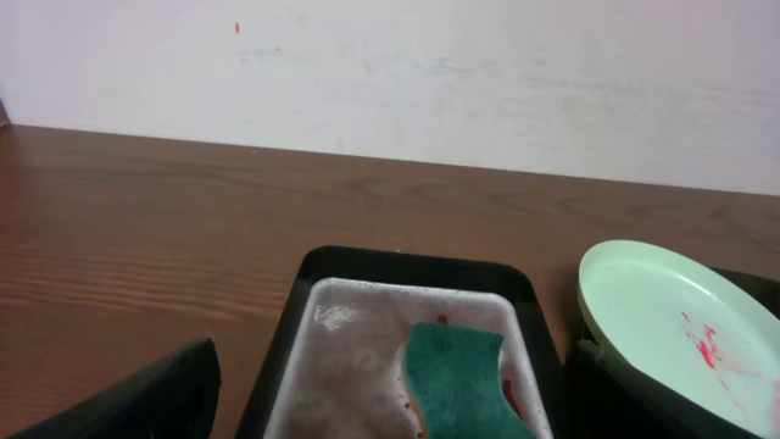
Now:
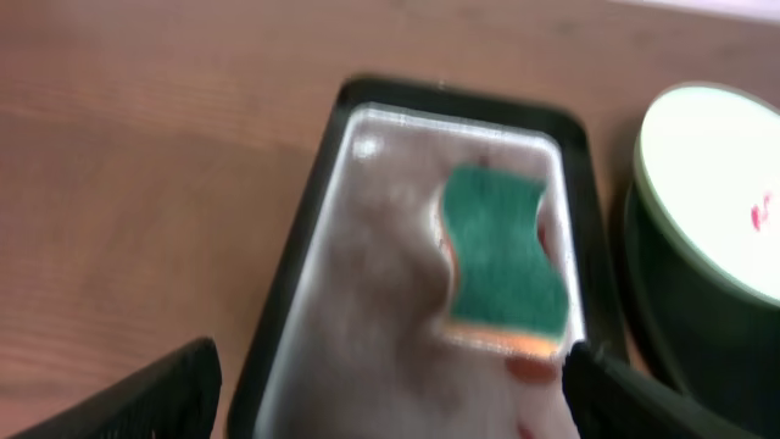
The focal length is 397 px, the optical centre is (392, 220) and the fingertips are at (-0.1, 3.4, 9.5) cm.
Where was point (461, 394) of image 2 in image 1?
out of view
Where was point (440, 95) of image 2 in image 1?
[397, 261]
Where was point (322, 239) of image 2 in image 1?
[282, 413]
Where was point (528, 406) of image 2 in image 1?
out of view
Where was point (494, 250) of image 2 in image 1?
[460, 409]
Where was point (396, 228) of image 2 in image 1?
[360, 394]
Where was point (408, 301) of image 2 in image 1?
out of view
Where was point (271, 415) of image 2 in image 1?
out of view
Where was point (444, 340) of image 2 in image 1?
out of view
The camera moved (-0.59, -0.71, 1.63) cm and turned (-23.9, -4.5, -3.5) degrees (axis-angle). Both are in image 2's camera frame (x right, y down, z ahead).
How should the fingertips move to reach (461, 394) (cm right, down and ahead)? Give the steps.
In image 1: out of view, so can't triangulate
Estimated depth ≈ 21.3 cm
Right of the camera = (x - centre x) * depth / focal length = (461 - 392) * 21.3 / 397 = 3.7 cm
Down from the camera = (y - centre y) * depth / focal length = (394 - 220) * 21.3 / 397 = 9.3 cm
Offset = (right, down, depth) - fingertips = (3.7, 9.3, 21.3) - (-0.1, 3.4, 9.5) = (3.8, 5.9, 11.8) cm
If I closed now, would that point be between the fingertips? no
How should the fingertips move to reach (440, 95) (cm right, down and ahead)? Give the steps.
In image 1: (397, 261)
Lens distortion: small
Corrected for the turn = (397, 261) rotated by (23.9, 4.5, 3.5) degrees = (432, 92)
Parallax in x = 432 - 440 = -8 px, too small to triangulate
Estimated depth ≈ 30.9 cm
Right of the camera = (x - centre x) * depth / focal length = (440 - 392) * 30.9 / 397 = 3.7 cm
Down from the camera = (y - centre y) * depth / focal length = (95 - 220) * 30.9 / 397 = -9.7 cm
Offset = (right, down, depth) - fingertips = (3.7, -9.7, 30.9) - (-0.1, 3.4, 9.5) = (3.8, -13.1, 21.4) cm
If I closed now, would that point be between the fingertips? no
